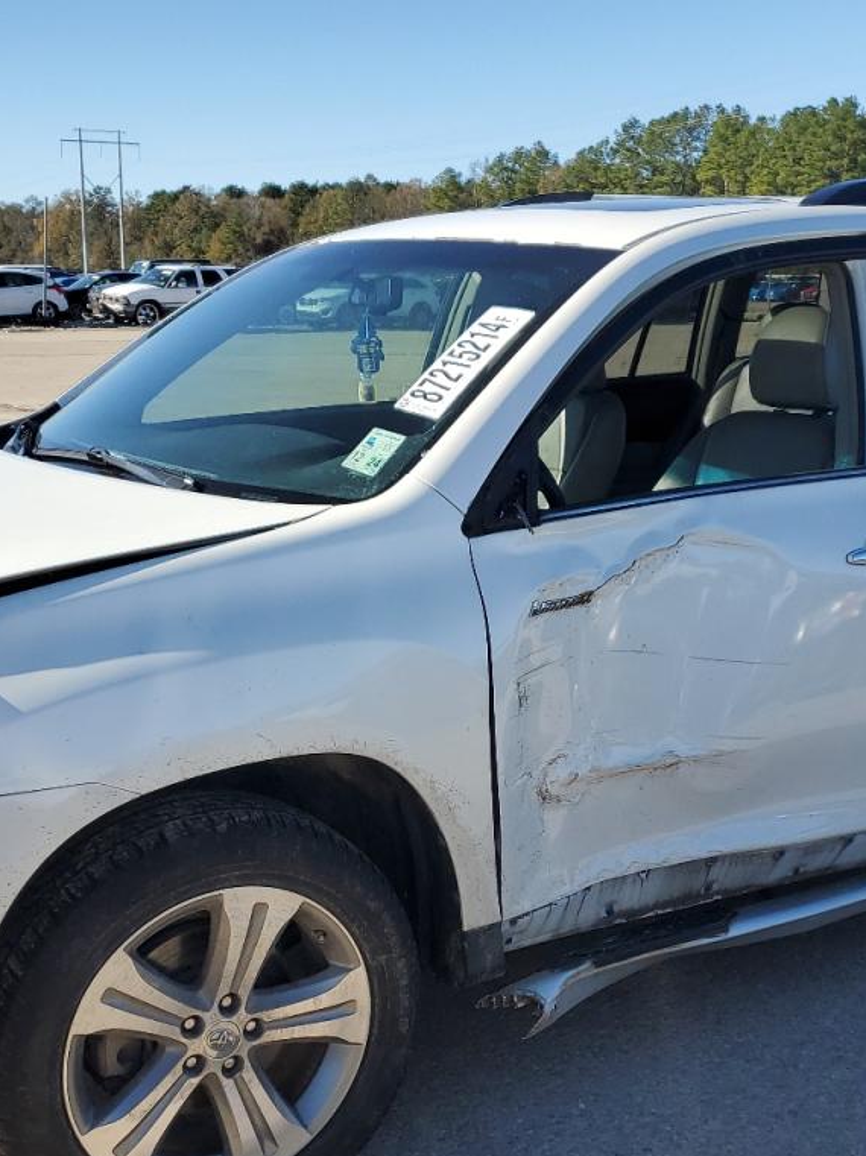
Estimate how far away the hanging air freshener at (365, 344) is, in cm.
362.3
